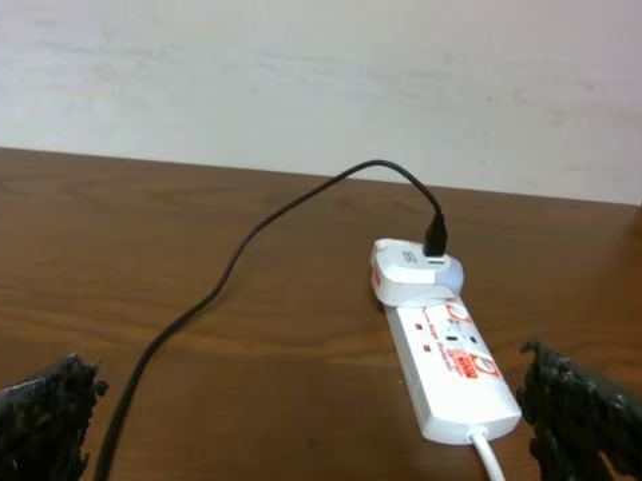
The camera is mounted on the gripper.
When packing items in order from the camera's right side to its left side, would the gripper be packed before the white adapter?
no
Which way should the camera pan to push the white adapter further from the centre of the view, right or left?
left
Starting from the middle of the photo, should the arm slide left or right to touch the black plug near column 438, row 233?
right
